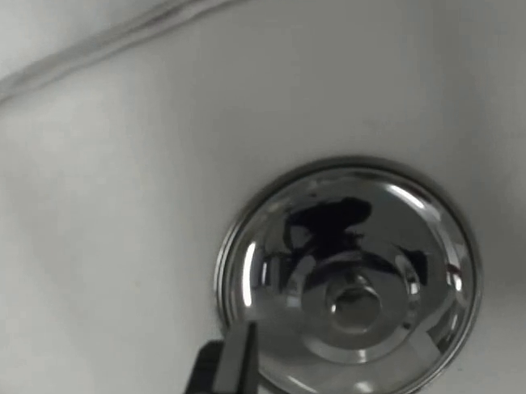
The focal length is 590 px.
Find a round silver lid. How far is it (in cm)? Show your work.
Location: (348, 263)
Opposite edges: (277, 181), (423, 385)
Apparent span = sqrt((423 - 277)^2 + (385 - 181)^2) = 251 px
True span: about 9.3 cm
Distance from the camera = focal length * true span / apparent span = 590 * 9.3 / 251 = 21.9 cm
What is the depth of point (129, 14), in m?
0.177
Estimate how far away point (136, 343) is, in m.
0.212
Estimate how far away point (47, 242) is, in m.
0.200
